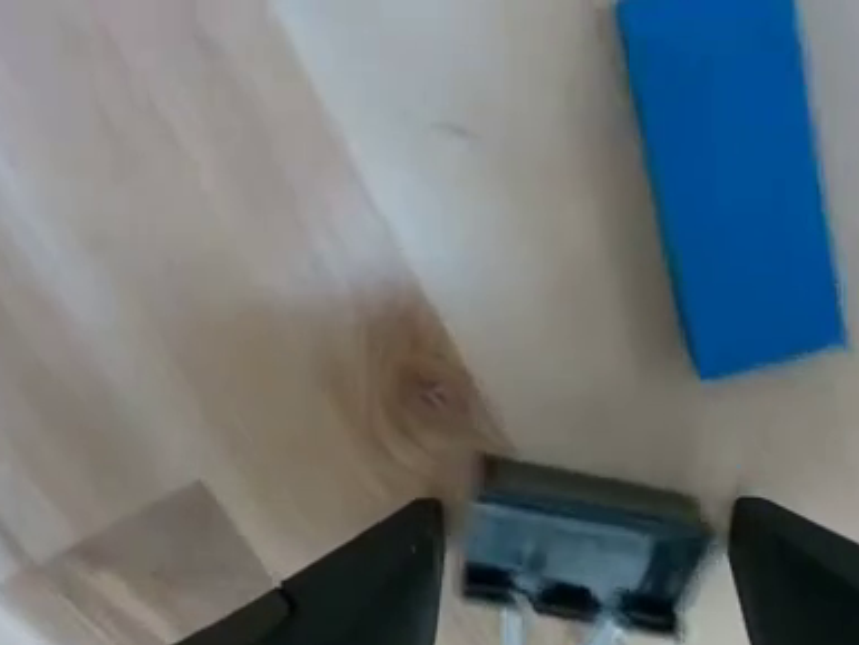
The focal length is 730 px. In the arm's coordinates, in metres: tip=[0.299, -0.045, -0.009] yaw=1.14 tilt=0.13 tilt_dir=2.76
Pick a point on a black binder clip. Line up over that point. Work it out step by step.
Black binder clip: at (583, 554)
Where the gripper would land: (593, 533)
Gap right in the picture ≈ -0.003 m
Gap up in the picture ≈ -0.001 m
Picture right, in the arm's axes = (cos(yaw), sin(yaw)) = (cos(1.14), sin(1.14)) = (0.418, 0.909)
Picture up, in the arm's axes = (-sin(yaw), cos(yaw)) = (-0.909, 0.418)
Move = gap right · picture right + gap up · picture up = -0.003 · (0.418, 0.909) + (-0.001) · (-0.909, 0.418) = (0.000, -0.003) m
New position = tip + move = (0.299, -0.045) + (0.000, -0.003) = (0.299, -0.048) m
Distance to move = √(0.000² + (-0.003)²) = 0.003 m
Lined up to begin with (within 0.02 m)? 0.003 < 0.02, so yes
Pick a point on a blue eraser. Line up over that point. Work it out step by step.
Blue eraser: at (728, 179)
Where the gripper would land: (593, 533)
Gap right in the picture ≈ 0.016 m
Gap up in the picture ≈ 0.050 m
Picture right, in the arm's axes = (cos(yaw), sin(yaw)) = (cos(1.14), sin(1.14)) = (0.418, 0.909)
Picture up, in the arm's axes = (-sin(yaw), cos(yaw)) = (-0.909, 0.418)
Move = gap right · picture right + gap up · picture up = 0.016 · (0.418, 0.909) + 0.050 · (-0.909, 0.418) = (-0.039, 0.035) m
New position = tip + move = (0.299, -0.045) + (-0.039, 0.035) = (0.260, -0.010) m
Distance to move = √((-0.039)² + 0.035²) = 0.052 m
Lined up to begin with (within 0.02 m)? 0.052 ≥ 0.02, so no
